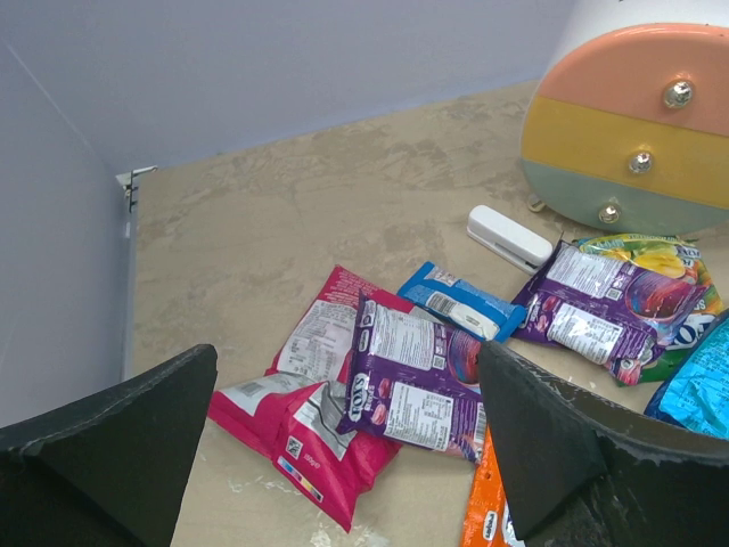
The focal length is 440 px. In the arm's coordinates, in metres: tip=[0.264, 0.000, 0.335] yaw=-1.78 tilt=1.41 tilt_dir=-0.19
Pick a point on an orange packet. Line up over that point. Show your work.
Orange packet: pixel (486, 524)
Going straight down, the gripper lands at: (390, 488)
Offset right in the image ≈ 0.085 m
Offset up in the image ≈ -0.032 m
Image right, in the arm's axes = (cos(yaw), sin(yaw)) = (cos(-1.78), sin(-1.78)) = (-0.208, -0.978)
Image up, in the arm's axes = (-sin(yaw), cos(yaw)) = (0.978, -0.208)
Move = offset right × image right + offset up × image up = 0.085 × (-0.208, -0.978) + (-0.032) × (0.978, -0.208) = (-0.049, -0.076) m
Target = tip + move = (0.264, 0.000) + (-0.049, -0.076) = (0.215, -0.076) m
Distance to move = √((-0.049)² + (-0.076)²) = 0.090 m
Already lined up (within 0.02 m)? 0.090 ≥ 0.02, so no
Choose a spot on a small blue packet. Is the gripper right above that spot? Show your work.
Small blue packet: pixel (449, 296)
Going straight down, the gripper lands at: (390, 488)
Offset right in the image ≈ 0.072 m
Offset up in the image ≈ 0.187 m
Image right, in the arm's axes = (cos(yaw), sin(yaw)) = (cos(-1.78), sin(-1.78)) = (-0.208, -0.978)
Image up, in the arm's axes = (-sin(yaw), cos(yaw)) = (0.978, -0.208)
Move = offset right × image right + offset up × image up = 0.072 × (-0.208, -0.978) + 0.187 × (0.978, -0.208) = (0.168, -0.109) m
Target = tip + move = (0.264, 0.000) + (0.168, -0.109) = (0.432, -0.109) m
Distance to move = √(0.168² + (-0.109)²) = 0.200 m
Lined up (within 0.02 m)? 0.200 ≥ 0.02, so no
